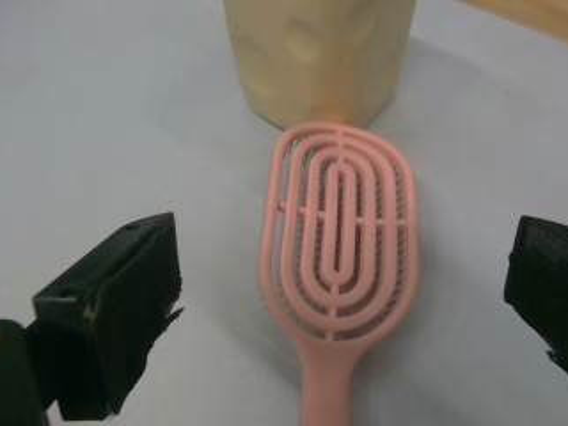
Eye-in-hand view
### At what distance from the camera does the surface at x=446, y=18 appear?
29.6 cm

### Verify: the surface at x=561, y=288 has smaller depth from the camera than the surface at x=98, y=176.
yes

### What distance is the surface at x=307, y=300 from the camera at?
17.2 cm

### How far away from the viewer does the surface at x=315, y=139 sit?
19.7 cm

### From where this photo was taken, how far away is the surface at x=331, y=194?
18.4 cm

### Give me the depth of the surface at x=524, y=23.
31.4 cm

### How distant is the surface at x=446, y=18 from the surface at x=331, y=194?
21.1 cm

